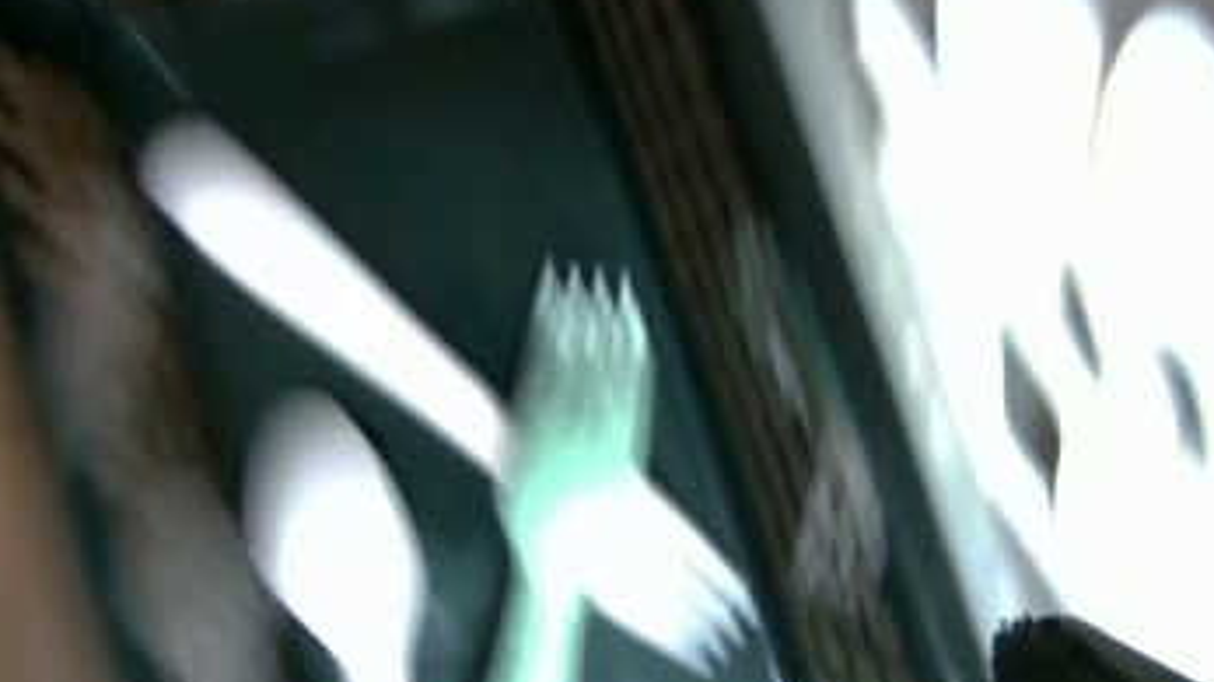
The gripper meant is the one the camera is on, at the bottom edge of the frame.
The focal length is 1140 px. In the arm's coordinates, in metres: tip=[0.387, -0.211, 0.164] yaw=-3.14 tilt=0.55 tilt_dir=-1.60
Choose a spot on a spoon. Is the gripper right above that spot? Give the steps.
Spoon: at (344, 561)
Spot straight below the gripper: (433, 493)
Offset right in the picture ≈ -0.019 m
Offset up in the picture ≈ -0.014 m
Picture right, in the arm's axes = (cos(yaw), sin(yaw)) = (cos(-3.14), sin(-3.14)) = (-1.000, -0.002)
Picture up, in the arm's axes = (-sin(yaw), cos(yaw)) = (0.002, -1.000)
Move = offset right × picture right + offset up × picture up = -0.019 × (-1.000, -0.002) + (-0.014) × (0.002, -1.000) = (0.019, 0.014) m
Target = tip + move = (0.387, -0.211) + (0.019, 0.014) = (0.406, -0.197) m
Length of the move = √(0.019² + 0.014²) = 0.024 m
Lined up (within 0.02 m)? 0.024 ≥ 0.02, so no
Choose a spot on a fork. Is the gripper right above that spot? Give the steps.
Fork: at (558, 533)
Spot straight below the gripper: (433, 493)
Offset right in the picture ≈ 0.027 m
Offset up in the picture ≈ -0.009 m
Picture right, in the arm's axes = (cos(yaw), sin(yaw)) = (cos(-3.14), sin(-3.14)) = (-1.000, -0.002)
Picture up, in the arm's axes = (-sin(yaw), cos(yaw)) = (0.002, -1.000)
Move = offset right × picture right + offset up × picture up = 0.027 × (-1.000, -0.002) + (-0.009) × (0.002, -1.000) = (-0.027, 0.009) m
Target = tip + move = (0.387, -0.211) + (-0.027, 0.009) = (0.360, -0.202) m
Length of the move = √((-0.027)² + 0.009²) = 0.028 m
Lined up (within 0.02 m)? 0.028 ≥ 0.02, so no
